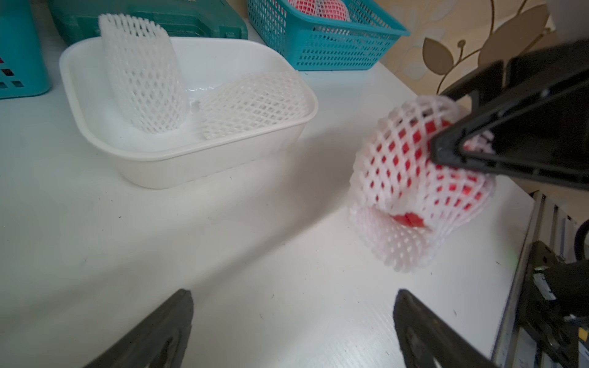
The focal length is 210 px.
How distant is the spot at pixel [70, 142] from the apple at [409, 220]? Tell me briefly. Estimated: 31.6 cm.
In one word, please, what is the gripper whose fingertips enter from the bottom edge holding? Nothing
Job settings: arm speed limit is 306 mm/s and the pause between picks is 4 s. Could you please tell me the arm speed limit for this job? The arm speed limit is 306 mm/s.
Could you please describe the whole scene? A white tub with white foam nets in it sits on a pale table, with teal baskets behind it. On the right, a black gripper holds a red item wrapped in a white foam net. Two dark fingertips reach in from the bottom edge, with nothing between them.
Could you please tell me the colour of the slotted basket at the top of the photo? Teal blue
